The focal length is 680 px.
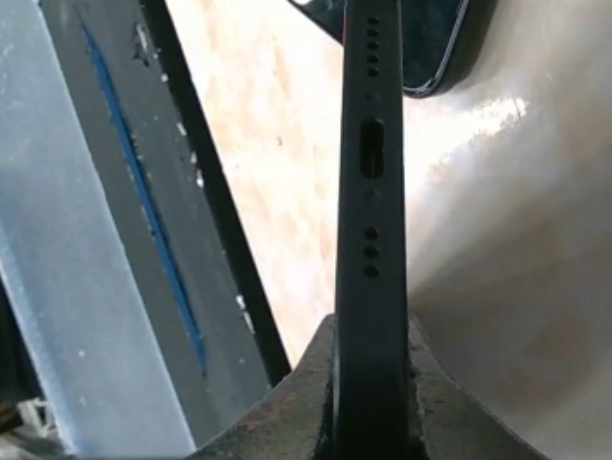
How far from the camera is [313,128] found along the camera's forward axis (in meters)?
0.217

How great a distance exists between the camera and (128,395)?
0.482m

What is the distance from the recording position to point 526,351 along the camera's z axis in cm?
16.5

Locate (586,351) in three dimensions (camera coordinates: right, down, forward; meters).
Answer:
(0.065, 0.028, 0.149)

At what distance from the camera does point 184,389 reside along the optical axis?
0.381m

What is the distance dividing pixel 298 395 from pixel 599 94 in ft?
0.274

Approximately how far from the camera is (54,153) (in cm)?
45.7

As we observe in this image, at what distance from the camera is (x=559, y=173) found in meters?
0.142

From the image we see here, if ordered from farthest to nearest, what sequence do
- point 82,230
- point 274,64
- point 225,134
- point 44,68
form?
point 82,230 > point 44,68 > point 225,134 > point 274,64

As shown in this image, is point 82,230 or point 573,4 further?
point 82,230

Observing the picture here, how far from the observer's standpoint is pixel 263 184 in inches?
10.01

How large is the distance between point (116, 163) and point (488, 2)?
0.863 ft

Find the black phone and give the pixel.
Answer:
(370, 132)

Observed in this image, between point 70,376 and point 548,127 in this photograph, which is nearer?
point 548,127

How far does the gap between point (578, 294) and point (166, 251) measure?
0.240m

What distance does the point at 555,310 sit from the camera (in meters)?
0.153

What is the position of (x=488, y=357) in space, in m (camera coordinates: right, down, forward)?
(0.049, 0.034, 0.177)

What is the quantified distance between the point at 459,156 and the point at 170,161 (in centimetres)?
18.0
